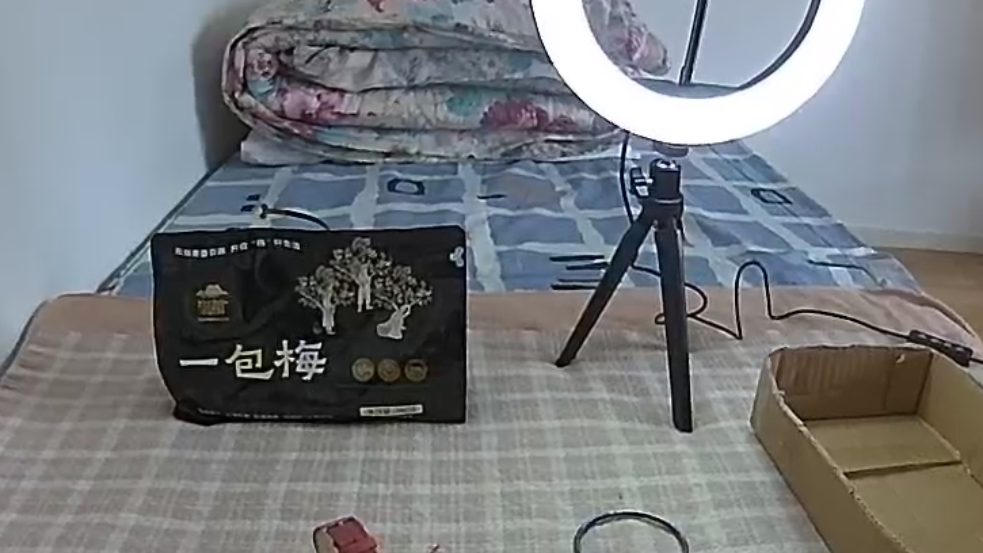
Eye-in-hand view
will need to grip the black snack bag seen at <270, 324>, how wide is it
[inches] 5.6 in, roughly.
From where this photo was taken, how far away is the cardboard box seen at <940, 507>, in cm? Estimated at 52.8 cm.
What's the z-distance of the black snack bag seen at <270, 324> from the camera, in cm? It's 60.2 cm away.
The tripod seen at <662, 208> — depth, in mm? The depth is 626 mm.
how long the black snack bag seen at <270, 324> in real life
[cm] Roughly 23.4 cm at its longest.
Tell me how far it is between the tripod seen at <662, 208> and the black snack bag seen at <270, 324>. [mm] The distance is about 309 mm.
